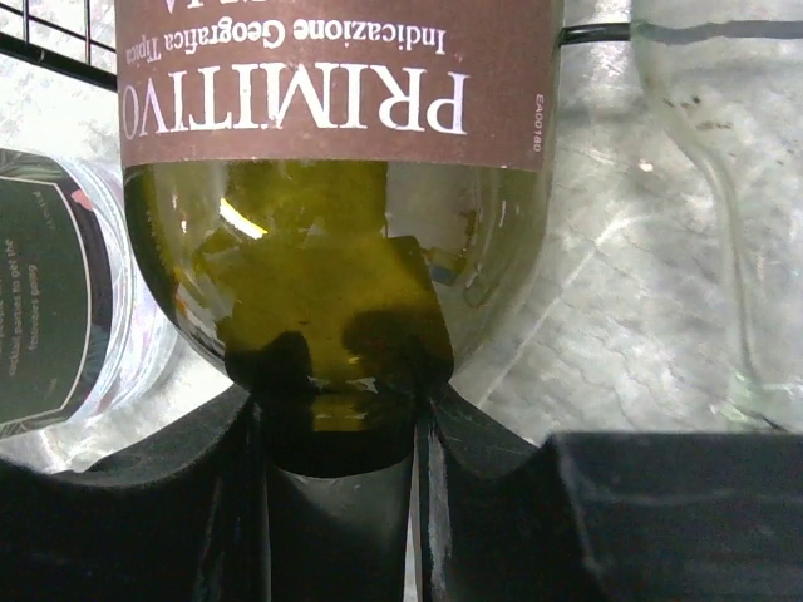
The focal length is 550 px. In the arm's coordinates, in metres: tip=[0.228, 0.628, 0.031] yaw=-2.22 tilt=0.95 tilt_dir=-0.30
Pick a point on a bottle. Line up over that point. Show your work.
Bottle: pixel (334, 122)
Spot straight below the gripper: (372, 361)
Gap right in the image ≈ 0.032 m (measured in the arm's xy plane; from this camera angle, the point appears left of the landing spot)
Gap up in the image ≈ 0.043 m
Image right, in the arm's axes = (cos(yaw), sin(yaw)) = (cos(-2.22), sin(-2.22)) = (-0.605, -0.797)
Image up, in the arm's axes = (-sin(yaw), cos(yaw)) = (0.797, -0.605)
Move = gap right · image right + gap up · image up = 0.032 · (-0.605, -0.797) + 0.043 · (0.797, -0.605) = (0.015, -0.052) m
New position = tip + move = (0.228, 0.628) + (0.015, -0.052) = (0.243, 0.576) m
Length of the move = √(0.015² + (-0.052)²) = 0.054 m
Already lined up (within 0.02 m)? 0.054 ≥ 0.02, so no
